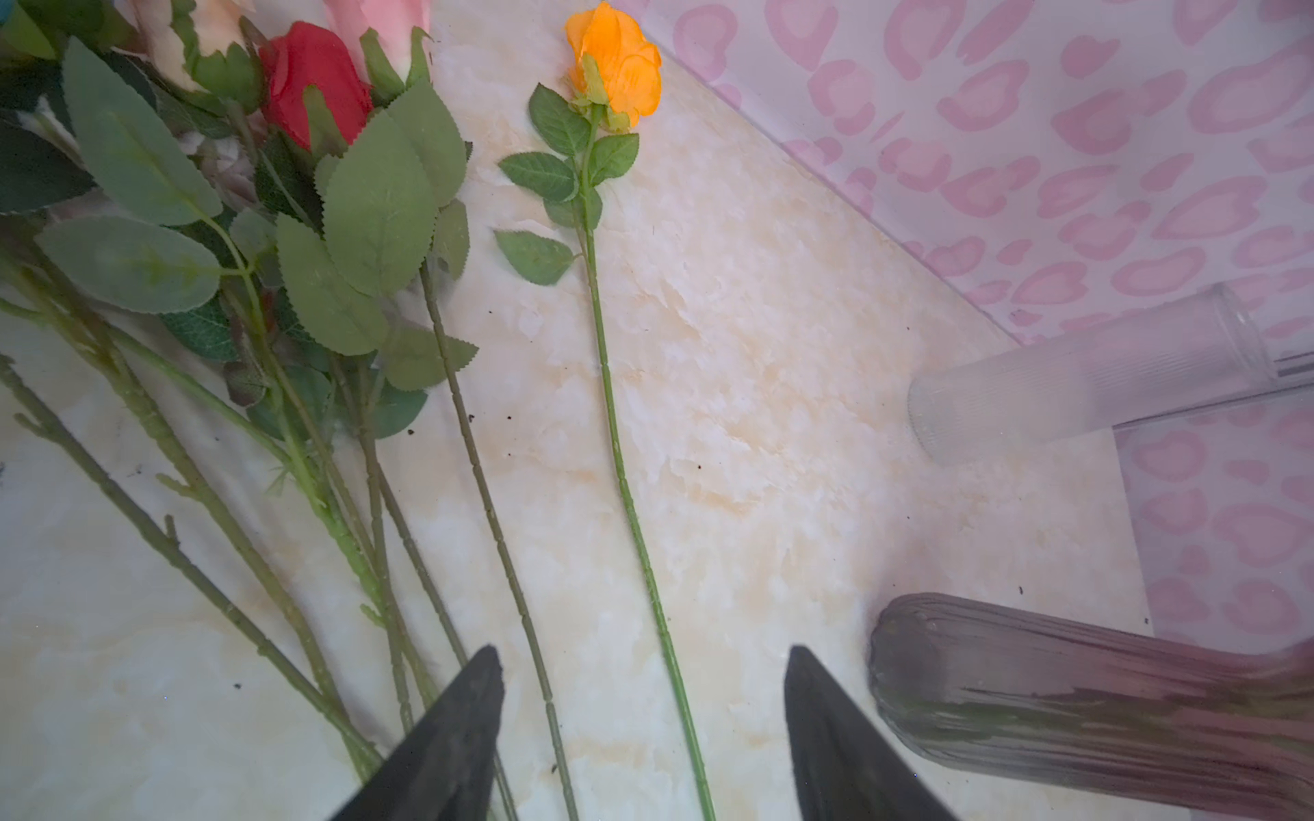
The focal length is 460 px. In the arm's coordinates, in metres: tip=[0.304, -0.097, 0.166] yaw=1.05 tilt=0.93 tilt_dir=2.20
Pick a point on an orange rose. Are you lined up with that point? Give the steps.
Orange rose: at (614, 60)
Spot straight below the gripper: (478, 628)
Gap right in the image: about 0.040 m
Gap up in the image: about 0.330 m
Image right, in the arm's axes = (cos(yaw), sin(yaw)) = (cos(1.05), sin(1.05)) = (0.498, 0.867)
Image up, in the arm's axes = (-sin(yaw), cos(yaw)) = (-0.867, 0.498)
Move = gap right * image right + gap up * image up = 0.040 * (0.498, 0.867) + 0.330 * (-0.867, 0.498) = (-0.266, 0.199) m
Target = tip + move = (0.304, -0.097) + (-0.266, 0.199) = (0.038, 0.102) m
Distance to move = sqrt((-0.266)^2 + 0.199^2) = 0.332 m
Lined up (within 0.02 m)? 0.332 >= 0.02, so no
